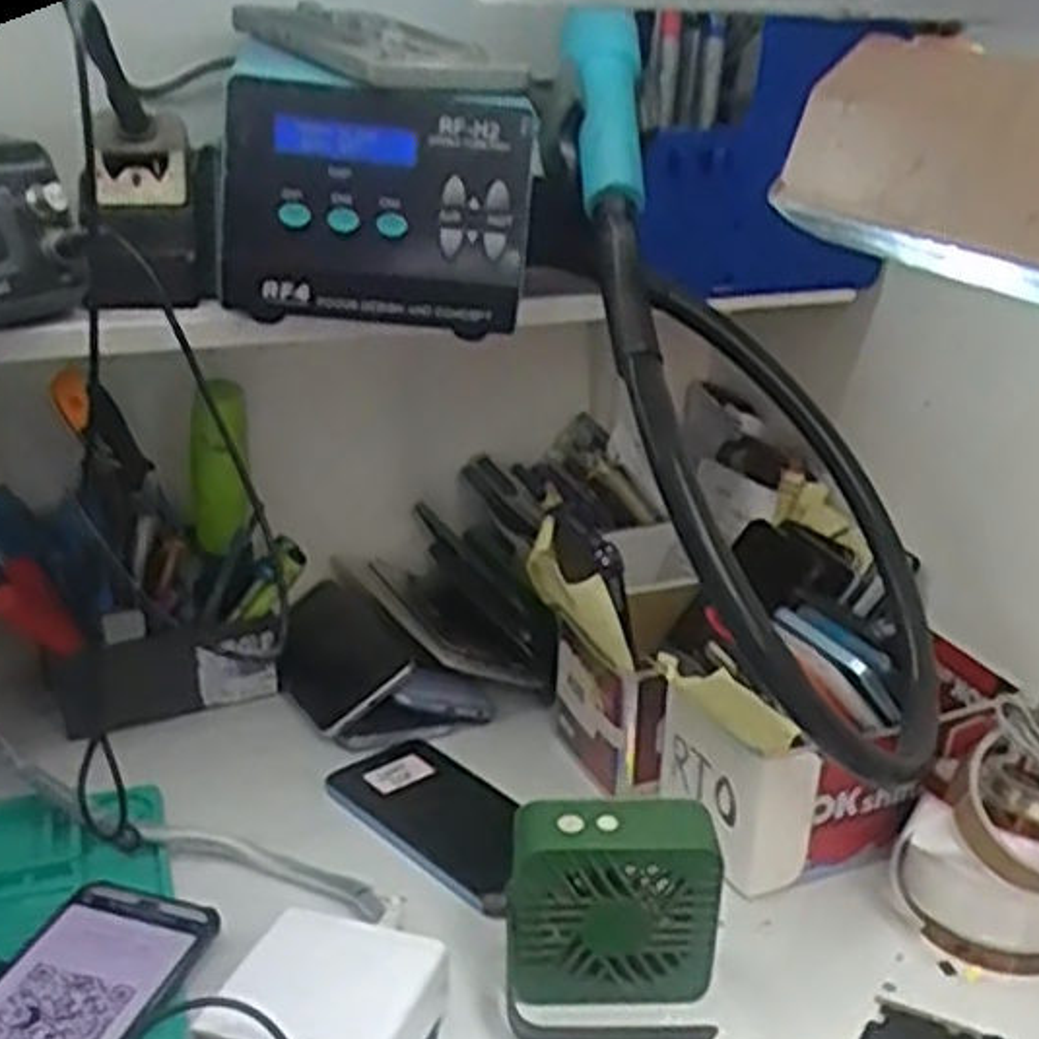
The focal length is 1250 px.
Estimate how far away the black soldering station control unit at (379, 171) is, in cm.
63.9
